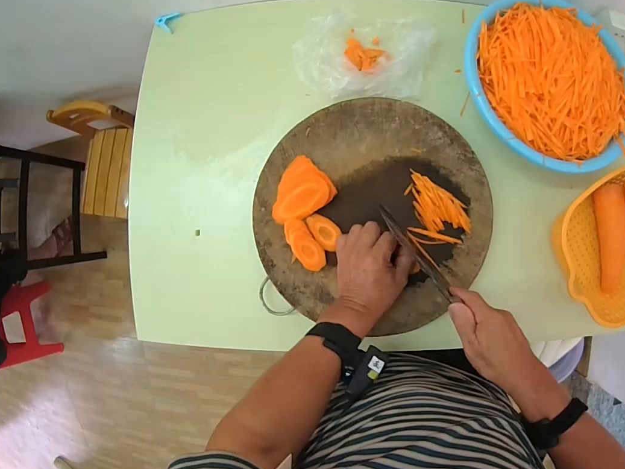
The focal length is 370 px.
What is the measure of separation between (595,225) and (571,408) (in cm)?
33.1

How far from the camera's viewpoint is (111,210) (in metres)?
1.084

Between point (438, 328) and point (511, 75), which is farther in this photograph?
point (438, 328)

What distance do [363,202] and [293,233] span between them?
103 mm

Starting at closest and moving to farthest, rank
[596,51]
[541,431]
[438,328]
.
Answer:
[541,431] < [596,51] < [438,328]

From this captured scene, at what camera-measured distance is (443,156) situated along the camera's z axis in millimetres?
486

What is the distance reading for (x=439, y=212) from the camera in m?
0.480

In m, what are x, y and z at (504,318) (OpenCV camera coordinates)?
(0.211, 0.096, 0.367)

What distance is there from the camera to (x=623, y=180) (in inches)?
16.89

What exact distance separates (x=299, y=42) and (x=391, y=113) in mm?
176

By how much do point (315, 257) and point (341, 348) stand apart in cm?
13.8

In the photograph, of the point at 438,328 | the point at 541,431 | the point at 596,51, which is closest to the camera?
the point at 541,431

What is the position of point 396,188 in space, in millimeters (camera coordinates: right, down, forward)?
(113, -62, 495)

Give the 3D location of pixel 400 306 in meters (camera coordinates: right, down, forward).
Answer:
(0.119, 0.099, 0.489)

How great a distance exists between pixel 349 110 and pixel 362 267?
8.71 inches

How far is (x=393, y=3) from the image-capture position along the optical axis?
1.613 feet

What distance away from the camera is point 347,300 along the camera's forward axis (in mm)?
460

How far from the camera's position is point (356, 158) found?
0.503m

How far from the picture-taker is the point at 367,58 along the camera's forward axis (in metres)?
0.523

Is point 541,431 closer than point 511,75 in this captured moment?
Yes

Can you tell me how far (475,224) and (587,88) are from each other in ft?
0.821

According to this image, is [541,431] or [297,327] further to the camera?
[297,327]

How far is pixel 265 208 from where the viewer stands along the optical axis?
1.702ft
